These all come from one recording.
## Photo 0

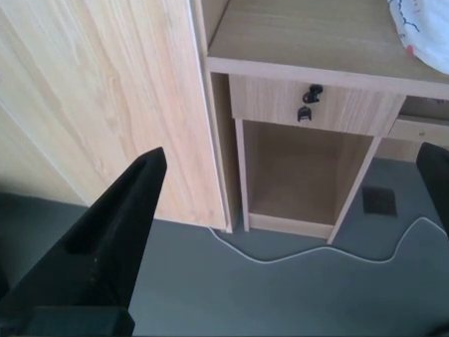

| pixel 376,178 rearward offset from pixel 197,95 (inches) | 24 |
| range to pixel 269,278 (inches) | 41 |
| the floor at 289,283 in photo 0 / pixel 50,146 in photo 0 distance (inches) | 31 |
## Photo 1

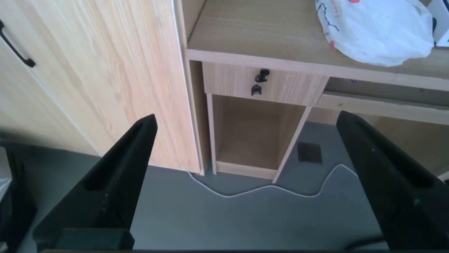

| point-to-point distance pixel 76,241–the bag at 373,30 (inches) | 22 |
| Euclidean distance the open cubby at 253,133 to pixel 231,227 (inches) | 17 |
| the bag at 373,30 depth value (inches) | 18 |
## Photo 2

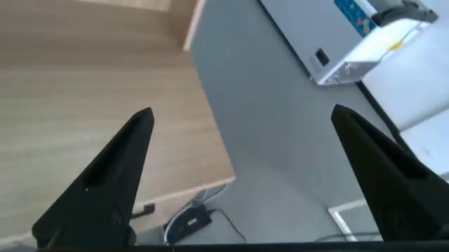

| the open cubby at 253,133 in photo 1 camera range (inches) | 44 |
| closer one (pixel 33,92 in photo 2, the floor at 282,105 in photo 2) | pixel 33,92 in photo 2 |
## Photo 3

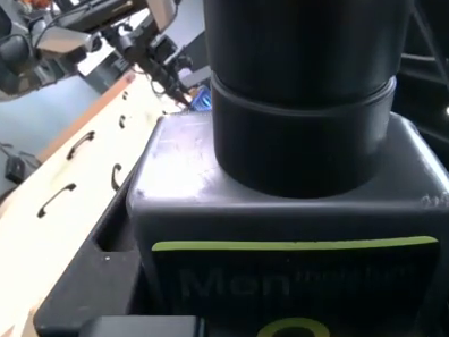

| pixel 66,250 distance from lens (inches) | 28 |
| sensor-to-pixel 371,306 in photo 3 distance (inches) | 3 |
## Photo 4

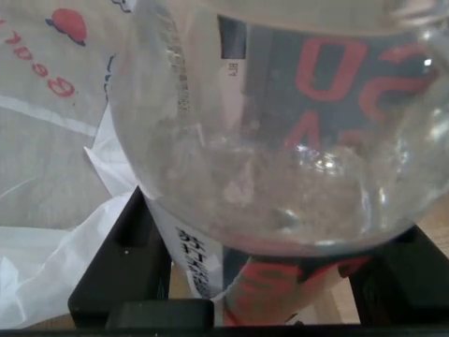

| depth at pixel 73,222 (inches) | 7 |
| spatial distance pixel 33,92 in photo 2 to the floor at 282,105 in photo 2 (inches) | 66 |
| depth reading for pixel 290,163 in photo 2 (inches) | 62 |
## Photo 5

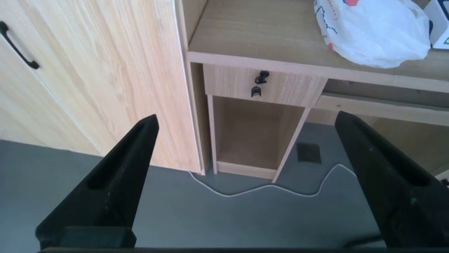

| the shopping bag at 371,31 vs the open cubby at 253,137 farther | open cubby |
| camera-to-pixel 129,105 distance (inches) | 28 |
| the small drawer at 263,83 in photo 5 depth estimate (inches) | 22 |
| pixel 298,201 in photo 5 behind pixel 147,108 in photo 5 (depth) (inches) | 14 |
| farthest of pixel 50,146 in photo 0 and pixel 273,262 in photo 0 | pixel 273,262 in photo 0 |
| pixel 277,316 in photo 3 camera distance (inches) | 3 |
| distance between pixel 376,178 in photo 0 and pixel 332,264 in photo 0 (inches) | 15 |
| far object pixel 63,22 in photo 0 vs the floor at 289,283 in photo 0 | floor at 289,283 in photo 0 |
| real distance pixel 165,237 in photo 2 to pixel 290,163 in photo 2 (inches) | 37 |
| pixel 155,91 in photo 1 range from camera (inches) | 26 |
